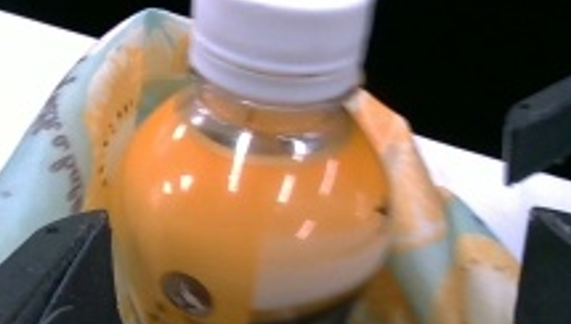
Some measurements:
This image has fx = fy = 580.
- measured distance the spot at (455, 250) to the bottle at pixel (256, 219): 6.5 centimetres.
- depth at the bottle at pixel (256, 219): 10.1 centimetres.
- the spot at (301, 160) depth estimate: 10.4 centimetres.
- measured depth of the spot at (88, 250): 8.3 centimetres.
- camera range gap the spot at (455, 250) over the spot at (6, 306): 7.8 centimetres.
